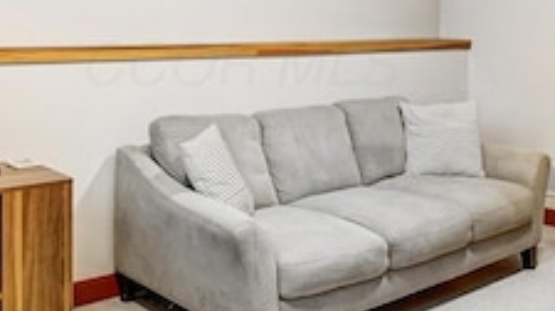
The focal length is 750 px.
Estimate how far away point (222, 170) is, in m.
3.139
